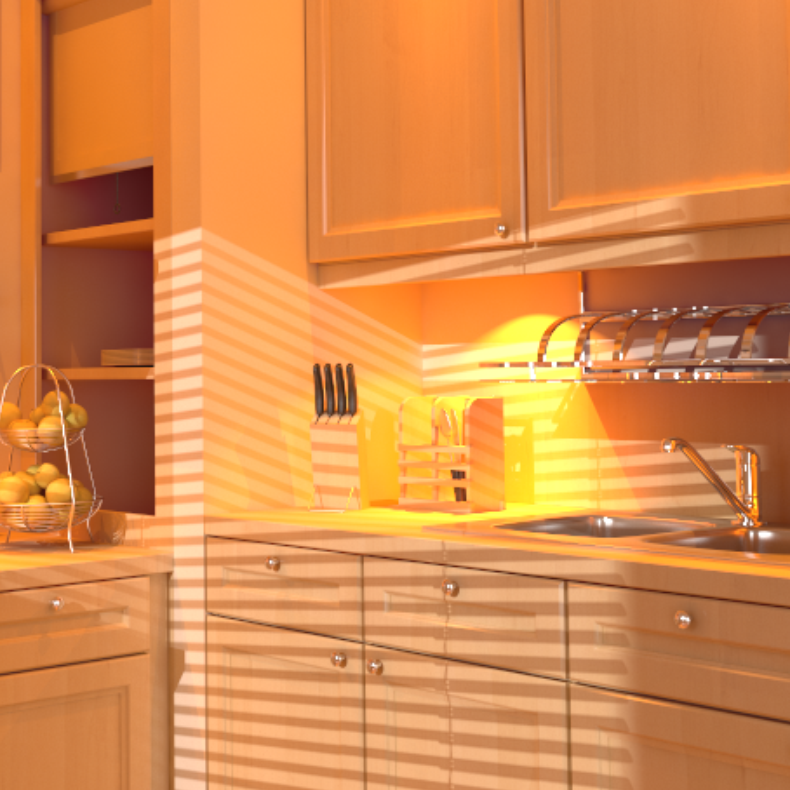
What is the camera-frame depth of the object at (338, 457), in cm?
308.3
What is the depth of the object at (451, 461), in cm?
306.8
